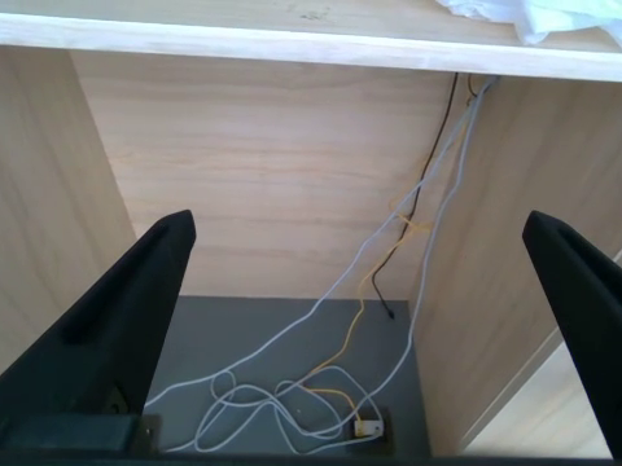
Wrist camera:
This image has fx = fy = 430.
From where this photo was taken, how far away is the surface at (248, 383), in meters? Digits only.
1.15
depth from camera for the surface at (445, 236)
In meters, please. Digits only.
1.00
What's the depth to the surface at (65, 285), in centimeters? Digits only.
82
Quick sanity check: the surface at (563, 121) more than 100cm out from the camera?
no
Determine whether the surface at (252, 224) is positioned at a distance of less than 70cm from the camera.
no
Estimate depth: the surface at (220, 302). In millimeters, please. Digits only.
1307
